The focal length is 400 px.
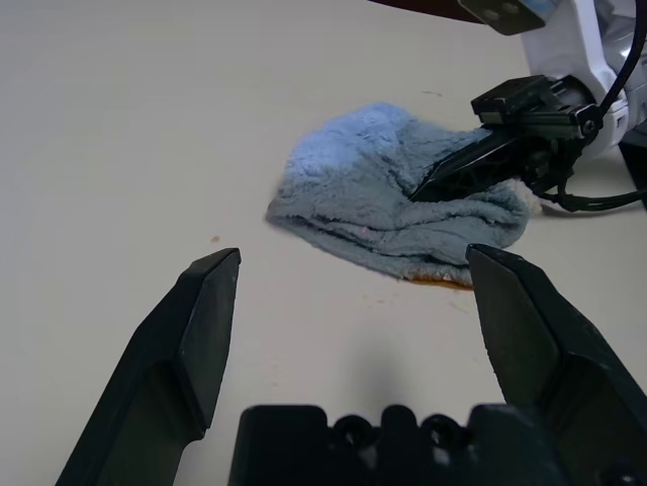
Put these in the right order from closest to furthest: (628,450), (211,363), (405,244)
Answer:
1. (628,450)
2. (211,363)
3. (405,244)

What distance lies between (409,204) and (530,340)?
164mm

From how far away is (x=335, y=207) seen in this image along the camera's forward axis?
23.5 cm

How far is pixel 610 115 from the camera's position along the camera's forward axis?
9.37 inches

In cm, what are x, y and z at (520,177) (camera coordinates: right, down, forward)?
(12.4, -4.3, 25.4)

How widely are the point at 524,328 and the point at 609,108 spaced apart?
0.21 meters

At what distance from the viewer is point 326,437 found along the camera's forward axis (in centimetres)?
5.8

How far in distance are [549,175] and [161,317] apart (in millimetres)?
244

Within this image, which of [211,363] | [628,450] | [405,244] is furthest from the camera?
[405,244]

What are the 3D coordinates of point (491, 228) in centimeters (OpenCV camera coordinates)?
(10.0, -1.0, 23.9)

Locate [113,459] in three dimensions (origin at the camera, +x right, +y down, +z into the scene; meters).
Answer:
(-0.034, 0.034, 0.063)

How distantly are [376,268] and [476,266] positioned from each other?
116 mm

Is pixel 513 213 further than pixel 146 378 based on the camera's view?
Yes

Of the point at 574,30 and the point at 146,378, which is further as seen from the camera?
the point at 574,30

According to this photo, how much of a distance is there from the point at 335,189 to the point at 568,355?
0.18 meters

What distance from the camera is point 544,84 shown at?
23.6 centimetres

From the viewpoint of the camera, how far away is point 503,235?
0.24 m

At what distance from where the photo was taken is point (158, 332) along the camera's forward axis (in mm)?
83

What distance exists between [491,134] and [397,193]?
70 millimetres

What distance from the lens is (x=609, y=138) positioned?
248 millimetres

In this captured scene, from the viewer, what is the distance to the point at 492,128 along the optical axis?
9.94 inches

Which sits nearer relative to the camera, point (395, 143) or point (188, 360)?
point (188, 360)

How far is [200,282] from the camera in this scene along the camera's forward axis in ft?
0.32
